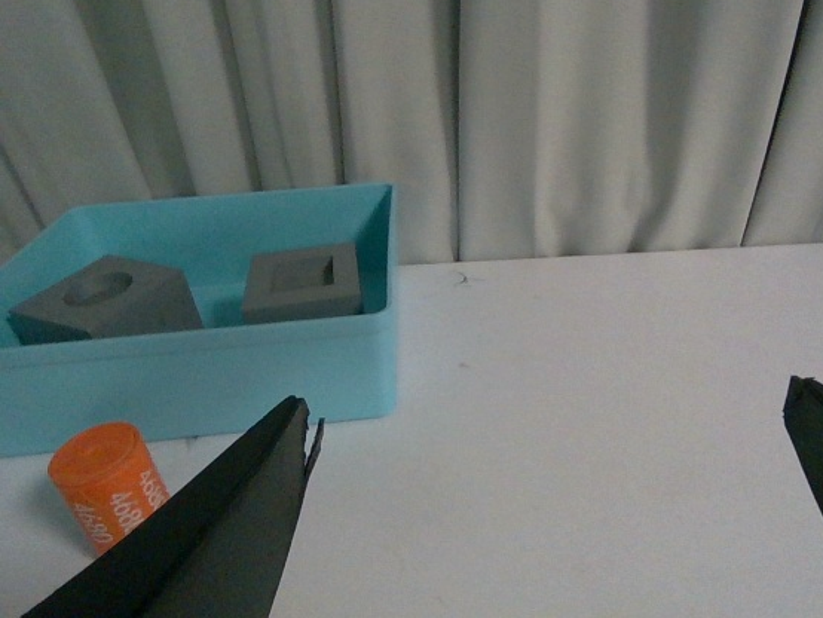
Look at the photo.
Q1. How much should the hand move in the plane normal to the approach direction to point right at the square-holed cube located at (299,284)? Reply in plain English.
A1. Aligning the claw with the square-holed cube located at (299,284) in the end effector's frame takes 152 millimetres to the left and 180 millimetres down.

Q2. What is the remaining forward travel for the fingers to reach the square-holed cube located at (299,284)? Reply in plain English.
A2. Counting only the direction the gripper points, the square-holed cube located at (299,284) is ahead of the jaw tips by 330 millimetres.

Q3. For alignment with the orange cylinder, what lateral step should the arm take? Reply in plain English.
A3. The TCP must translate sideways to align with the orange cylinder, by 212 millimetres to the left.

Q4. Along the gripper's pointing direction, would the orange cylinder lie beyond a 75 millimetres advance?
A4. yes

